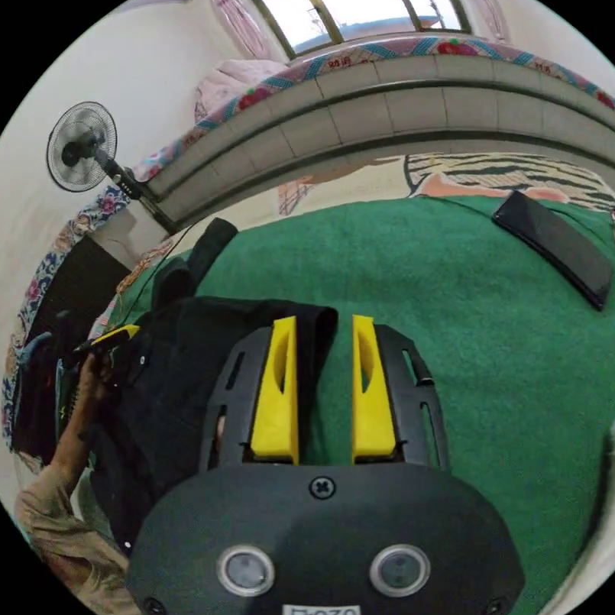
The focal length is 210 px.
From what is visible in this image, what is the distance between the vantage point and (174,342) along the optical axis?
13.66 inches

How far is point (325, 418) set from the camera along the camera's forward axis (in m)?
0.186

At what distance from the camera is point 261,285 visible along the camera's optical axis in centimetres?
32.9

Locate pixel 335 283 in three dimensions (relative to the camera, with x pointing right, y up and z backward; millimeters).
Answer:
(34, 31, -267)

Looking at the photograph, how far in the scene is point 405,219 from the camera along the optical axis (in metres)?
0.264

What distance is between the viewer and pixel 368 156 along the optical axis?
2.648ft

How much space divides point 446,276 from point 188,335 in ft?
1.246

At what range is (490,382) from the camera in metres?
0.134

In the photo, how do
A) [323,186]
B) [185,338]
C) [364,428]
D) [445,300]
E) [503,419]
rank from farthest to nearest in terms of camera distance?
[323,186] → [185,338] → [445,300] → [503,419] → [364,428]

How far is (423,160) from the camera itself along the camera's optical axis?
14.39 inches

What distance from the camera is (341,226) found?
1.028 ft

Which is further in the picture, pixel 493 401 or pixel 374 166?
pixel 374 166

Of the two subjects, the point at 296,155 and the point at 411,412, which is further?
the point at 296,155

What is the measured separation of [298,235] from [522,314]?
1.087 ft

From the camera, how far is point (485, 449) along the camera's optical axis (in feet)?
0.356

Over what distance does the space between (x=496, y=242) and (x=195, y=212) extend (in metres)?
1.631

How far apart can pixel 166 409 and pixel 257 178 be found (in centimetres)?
114.4

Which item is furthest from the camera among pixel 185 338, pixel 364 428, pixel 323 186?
pixel 323 186

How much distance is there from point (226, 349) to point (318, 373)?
0.139 m

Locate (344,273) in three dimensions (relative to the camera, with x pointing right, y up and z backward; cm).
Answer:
(4.6, 4.4, -26.7)

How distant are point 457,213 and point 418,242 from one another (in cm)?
7.9

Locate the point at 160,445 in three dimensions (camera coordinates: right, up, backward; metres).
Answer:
(-0.233, -0.203, -0.244)

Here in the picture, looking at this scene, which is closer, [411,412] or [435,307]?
[411,412]
